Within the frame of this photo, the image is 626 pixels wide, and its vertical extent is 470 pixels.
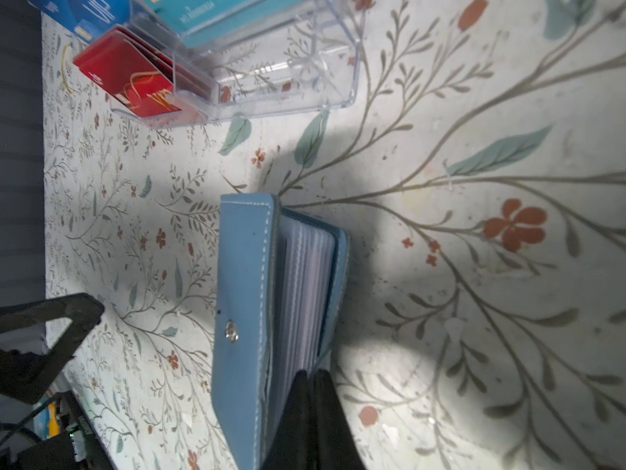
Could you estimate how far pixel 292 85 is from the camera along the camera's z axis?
5.45 inches

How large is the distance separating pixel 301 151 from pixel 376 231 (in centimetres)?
5.6

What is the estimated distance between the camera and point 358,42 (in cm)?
11.6

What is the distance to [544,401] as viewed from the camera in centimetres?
8.4

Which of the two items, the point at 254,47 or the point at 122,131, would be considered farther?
the point at 122,131

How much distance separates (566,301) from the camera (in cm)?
8.0

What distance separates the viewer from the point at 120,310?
29.5 cm

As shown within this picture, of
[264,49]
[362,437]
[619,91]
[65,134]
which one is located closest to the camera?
[619,91]

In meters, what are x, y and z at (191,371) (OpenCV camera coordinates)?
(-0.094, 0.099, 0.212)

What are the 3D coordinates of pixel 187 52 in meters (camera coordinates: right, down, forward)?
(-0.070, -0.095, 0.150)

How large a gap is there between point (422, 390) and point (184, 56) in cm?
19.5

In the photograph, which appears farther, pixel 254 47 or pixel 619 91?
pixel 254 47

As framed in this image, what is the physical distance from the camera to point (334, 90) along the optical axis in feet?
0.405

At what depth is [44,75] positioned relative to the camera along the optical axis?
0.465 meters

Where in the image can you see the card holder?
(242,314)

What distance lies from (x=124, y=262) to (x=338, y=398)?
28.9 cm

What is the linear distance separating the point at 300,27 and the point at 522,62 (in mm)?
99

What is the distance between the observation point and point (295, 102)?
138 millimetres
